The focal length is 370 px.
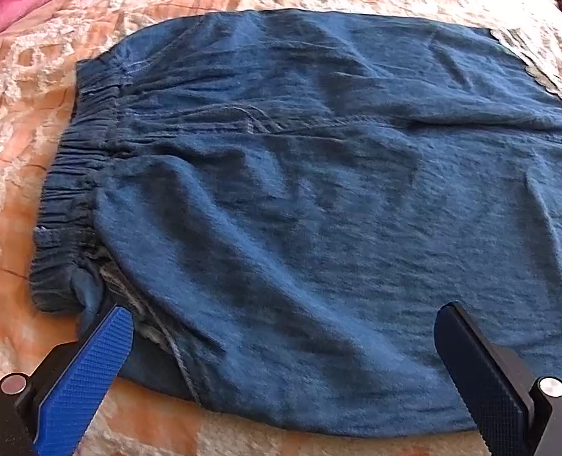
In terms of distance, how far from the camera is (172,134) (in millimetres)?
208

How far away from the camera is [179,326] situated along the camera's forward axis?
0.499ft

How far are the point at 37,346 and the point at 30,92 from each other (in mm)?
231

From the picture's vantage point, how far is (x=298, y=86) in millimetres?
253

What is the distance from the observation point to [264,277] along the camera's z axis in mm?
167

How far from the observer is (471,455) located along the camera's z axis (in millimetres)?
161

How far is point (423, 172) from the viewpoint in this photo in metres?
0.213

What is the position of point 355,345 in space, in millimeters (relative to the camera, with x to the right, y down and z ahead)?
(34, 54, 164)

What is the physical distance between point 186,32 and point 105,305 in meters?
0.235

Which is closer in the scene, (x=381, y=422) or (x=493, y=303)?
(x=381, y=422)

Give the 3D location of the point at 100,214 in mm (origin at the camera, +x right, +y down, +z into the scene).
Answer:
(-87, -6, 166)

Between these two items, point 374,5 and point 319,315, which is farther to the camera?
point 374,5

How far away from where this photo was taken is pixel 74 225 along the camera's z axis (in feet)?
0.550

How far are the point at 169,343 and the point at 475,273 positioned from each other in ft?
0.539

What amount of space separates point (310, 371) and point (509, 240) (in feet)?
0.477

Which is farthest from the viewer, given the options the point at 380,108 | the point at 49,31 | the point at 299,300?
the point at 49,31

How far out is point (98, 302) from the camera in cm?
15.7

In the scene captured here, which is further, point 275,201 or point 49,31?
point 49,31

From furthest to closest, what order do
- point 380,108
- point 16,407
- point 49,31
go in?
point 49,31 > point 380,108 > point 16,407

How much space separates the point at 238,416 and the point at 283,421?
2.3cm

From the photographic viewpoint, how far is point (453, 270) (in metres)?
0.191

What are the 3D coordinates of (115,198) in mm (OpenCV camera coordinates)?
(-83, -14, 176)

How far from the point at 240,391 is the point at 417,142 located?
17.8cm
